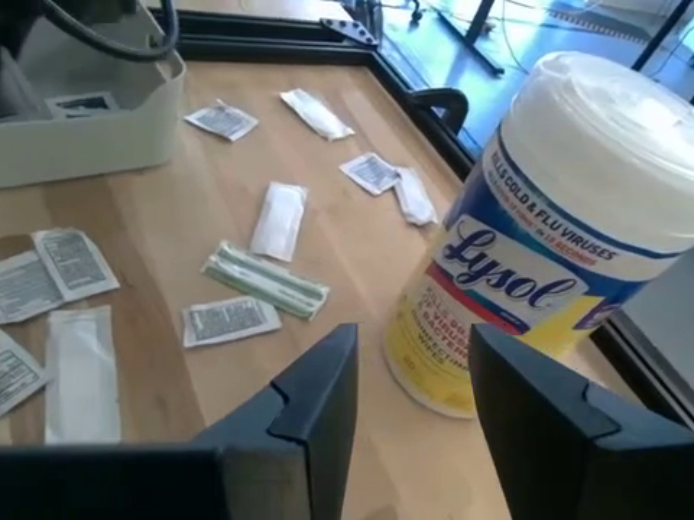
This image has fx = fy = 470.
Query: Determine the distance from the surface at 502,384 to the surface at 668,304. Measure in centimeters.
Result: 244.6
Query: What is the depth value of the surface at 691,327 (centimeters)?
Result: 198.1
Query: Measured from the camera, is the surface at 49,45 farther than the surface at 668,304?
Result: No.
